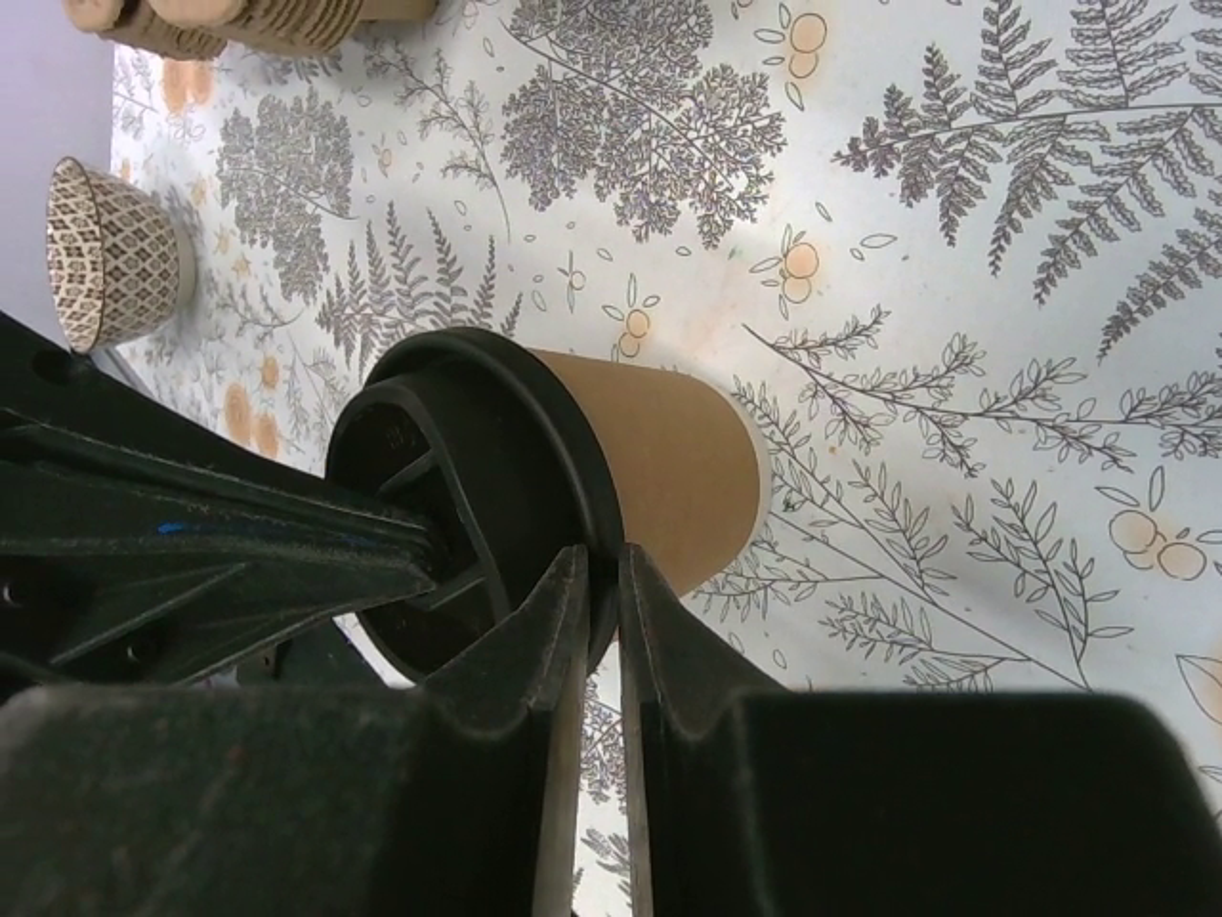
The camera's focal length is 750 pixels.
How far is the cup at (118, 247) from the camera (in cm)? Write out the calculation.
Actual size: about 9.4 cm
Edges: (107, 177), (134, 339)
Size in the image = sqrt((134 - 107)^2 + (339 - 177)^2) = 164 px
Distance = focal length * actual size / size in the image = 750 * 9.4 / 164 = 43.0 cm
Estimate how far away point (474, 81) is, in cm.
28.9
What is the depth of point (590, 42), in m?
0.250
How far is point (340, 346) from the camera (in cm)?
37.6
